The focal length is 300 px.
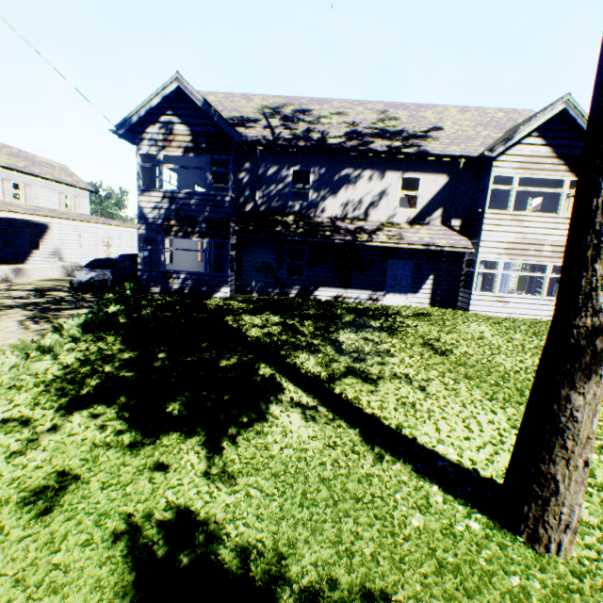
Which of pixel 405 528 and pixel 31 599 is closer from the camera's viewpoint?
pixel 31 599

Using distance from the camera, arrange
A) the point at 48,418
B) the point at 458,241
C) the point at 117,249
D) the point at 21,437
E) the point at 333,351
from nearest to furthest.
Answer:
the point at 21,437 → the point at 48,418 → the point at 333,351 → the point at 458,241 → the point at 117,249

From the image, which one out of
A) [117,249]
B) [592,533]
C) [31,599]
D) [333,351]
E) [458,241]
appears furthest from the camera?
[117,249]

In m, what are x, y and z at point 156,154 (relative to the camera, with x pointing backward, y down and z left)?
(-12.91, -6.31, 6.19)

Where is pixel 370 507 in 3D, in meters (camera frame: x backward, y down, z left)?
(-4.07, 2.78, -0.93)

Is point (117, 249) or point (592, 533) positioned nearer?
point (592, 533)

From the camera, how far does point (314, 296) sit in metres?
14.8

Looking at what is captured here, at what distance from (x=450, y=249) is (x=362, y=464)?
1081cm

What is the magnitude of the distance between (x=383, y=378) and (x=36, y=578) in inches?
253

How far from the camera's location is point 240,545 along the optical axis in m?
3.56

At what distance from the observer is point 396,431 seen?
18.2ft

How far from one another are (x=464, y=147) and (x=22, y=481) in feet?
58.0

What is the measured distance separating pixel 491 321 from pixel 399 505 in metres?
10.5

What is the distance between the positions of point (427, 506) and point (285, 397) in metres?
3.06

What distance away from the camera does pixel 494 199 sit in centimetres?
1981

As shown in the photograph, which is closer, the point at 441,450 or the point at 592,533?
the point at 592,533

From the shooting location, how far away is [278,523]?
382cm

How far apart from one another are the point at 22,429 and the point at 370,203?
44.9 feet

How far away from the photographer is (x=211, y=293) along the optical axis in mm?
13805

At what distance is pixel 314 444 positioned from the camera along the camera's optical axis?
5.17 metres

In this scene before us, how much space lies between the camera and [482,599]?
321 centimetres

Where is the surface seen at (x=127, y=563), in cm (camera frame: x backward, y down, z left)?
(-327, 285, 189)

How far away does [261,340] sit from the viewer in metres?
8.96
